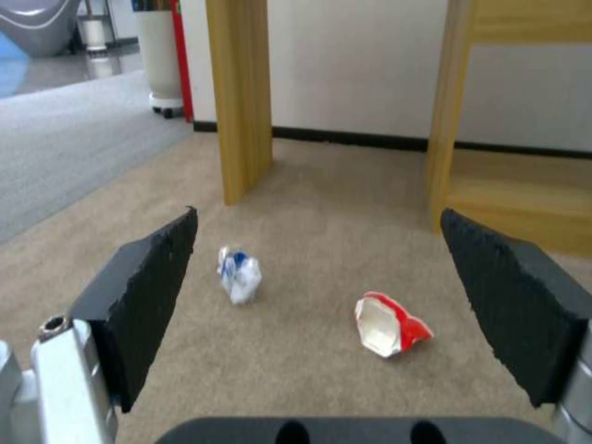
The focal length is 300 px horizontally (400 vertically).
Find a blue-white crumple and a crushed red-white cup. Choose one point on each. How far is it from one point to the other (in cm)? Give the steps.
Blue-white crumple: at (238, 276), depth ~ 68.1 cm
Crushed red-white cup: at (388, 324), depth ~ 56.9 cm
Difference in the image plane ~ 31.1 cm
Depth difference = 68.1 - 56.9 = 11.2 cm
Distance = sqrt(difference in the image plane**2 + depth difference**2) = sqrt(31.1**2 + 11.2**2) = 33.1 cm
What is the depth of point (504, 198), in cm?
84.4
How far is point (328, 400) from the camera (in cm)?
51.2
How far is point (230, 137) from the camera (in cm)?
100.5
